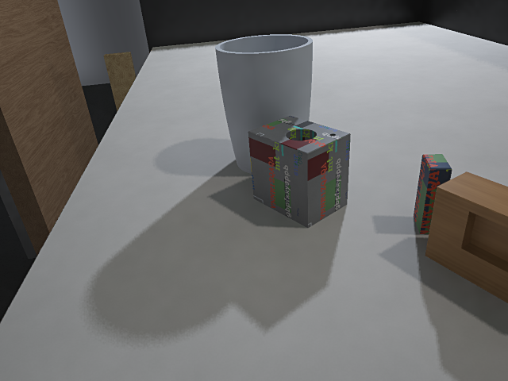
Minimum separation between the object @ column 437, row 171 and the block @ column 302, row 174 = 2.0 in
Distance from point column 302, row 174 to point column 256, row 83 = 3.8 in
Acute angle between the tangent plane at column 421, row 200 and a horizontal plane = 89°
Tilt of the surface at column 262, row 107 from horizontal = 87°
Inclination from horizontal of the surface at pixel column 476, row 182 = 0°
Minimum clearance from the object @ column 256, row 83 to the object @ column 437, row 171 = 4.6 in
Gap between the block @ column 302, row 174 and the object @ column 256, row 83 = 0.3 in
